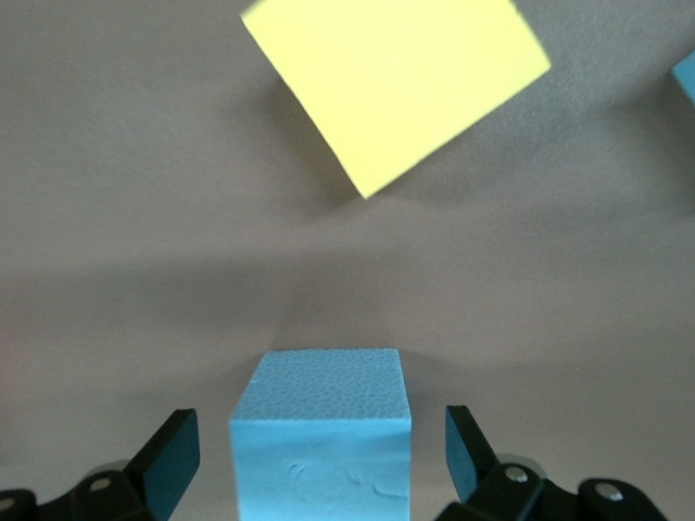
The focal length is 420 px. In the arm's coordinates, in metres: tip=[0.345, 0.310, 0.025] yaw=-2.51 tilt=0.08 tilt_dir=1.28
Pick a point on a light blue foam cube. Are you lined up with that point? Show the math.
Light blue foam cube: pixel (319, 423)
Spot straight below the gripper: (322, 415)
Gap right in the image ≈ 0.003 m
Gap up in the image ≈ 0.013 m
Image right, in the arm's axes = (cos(yaw), sin(yaw)) = (cos(-2.51), sin(-2.51)) = (-0.807, -0.590)
Image up, in the arm's axes = (-sin(yaw), cos(yaw)) = (0.590, -0.807)
Move = gap right · image right + gap up · image up = 0.003 · (-0.807, -0.590) + 0.013 · (0.590, -0.807) = (0.005, -0.012) m
Target = tip + move = (0.345, 0.310) + (0.005, -0.012) = (0.350, 0.298) m
Length of the move = √(0.005² + (-0.012)²) = 0.013 m
Lined up (within 0.02 m)? 0.013 < 0.02, so yes
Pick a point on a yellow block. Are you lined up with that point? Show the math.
Yellow block: pixel (392, 76)
Spot straight below the gripper: (322, 415)
Gap right in the image ≈ 0.026 m
Gap up in the image ≈ 0.116 m
Image right, in the arm's axes = (cos(yaw), sin(yaw)) = (cos(-2.51), sin(-2.51)) = (-0.807, -0.590)
Image up, in the arm's axes = (-sin(yaw), cos(yaw)) = (0.590, -0.807)
Move = gap right · image right + gap up · image up = 0.026 · (-0.807, -0.590) + 0.116 · (0.590, -0.807) = (0.047, -0.109) m
Target = tip + move = (0.345, 0.310) + (0.047, -0.109) = (0.392, 0.201) m
Length of the move = √(0.047² + (-0.109)²) = 0.119 m
Lined up (within 0.02 m)? 0.119 ≥ 0.02, so no
